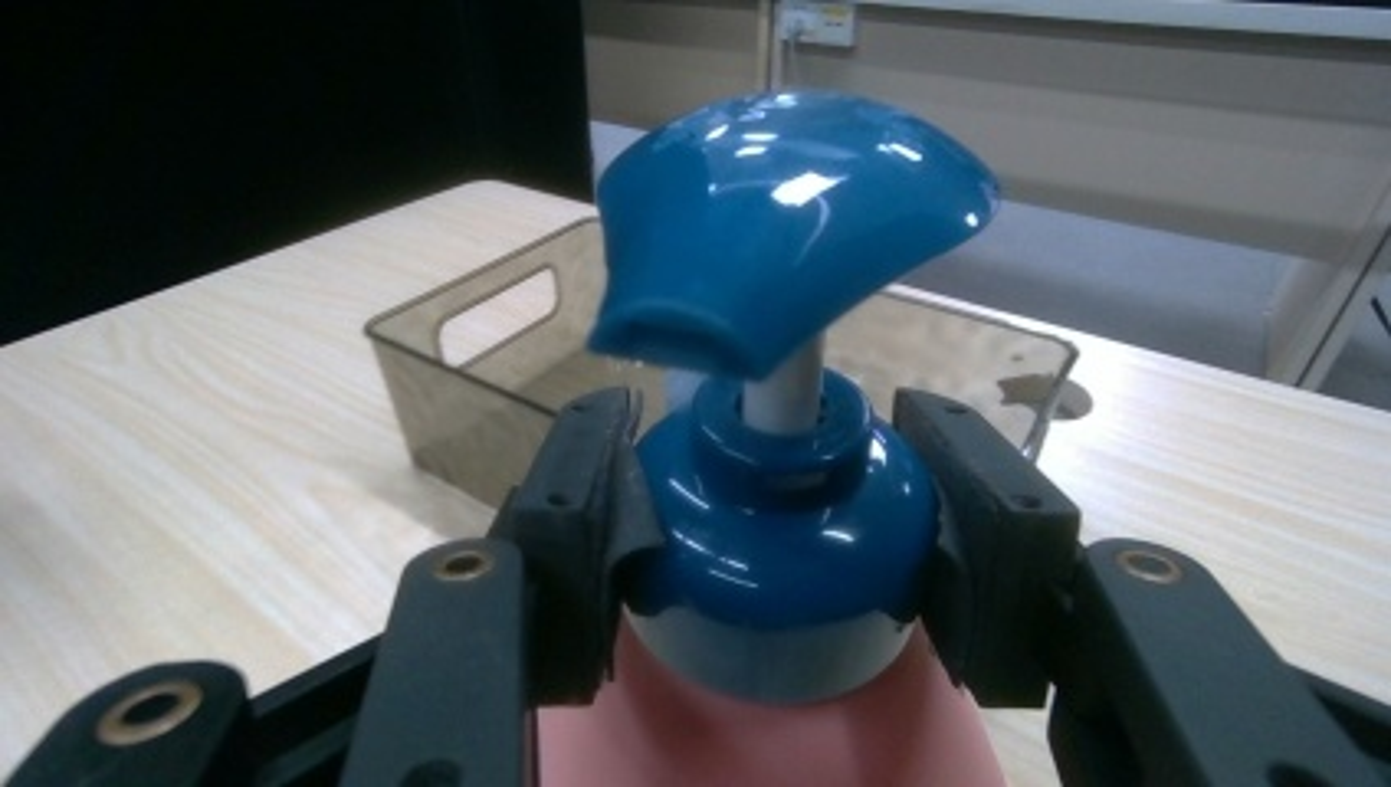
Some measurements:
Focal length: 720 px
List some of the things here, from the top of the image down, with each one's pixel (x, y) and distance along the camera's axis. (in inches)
1. black monitor: [145, 149]; 37.4 in
2. translucent plastic basket: [477, 368]; 14.4 in

